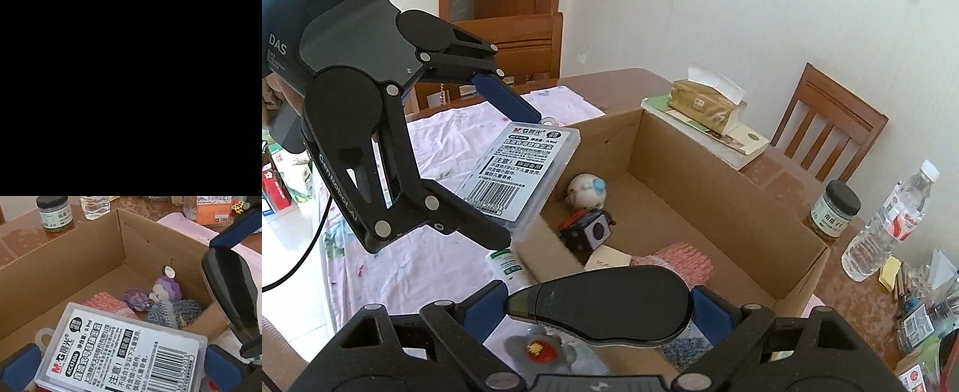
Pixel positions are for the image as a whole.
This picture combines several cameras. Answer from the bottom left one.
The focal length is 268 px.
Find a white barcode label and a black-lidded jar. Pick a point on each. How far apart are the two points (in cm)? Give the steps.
White barcode label: at (126, 362), depth ≈ 13.8 cm
Black-lidded jar: at (53, 209), depth ≈ 54.9 cm
Offset in the image plane ≈ 25.3 cm
Depth offset = 54.9 − 13.8 = 41.1 cm
Distance = √(offset in the image plane² + depth offset²) = √(25.3² + 41.1²) = 48.3 cm
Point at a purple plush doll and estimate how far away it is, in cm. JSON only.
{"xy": [165, 294], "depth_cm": 35.9}
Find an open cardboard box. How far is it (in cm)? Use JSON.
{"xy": [39, 272], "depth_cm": 36.0}
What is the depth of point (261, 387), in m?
0.075
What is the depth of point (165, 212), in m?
0.604
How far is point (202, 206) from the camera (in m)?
0.501
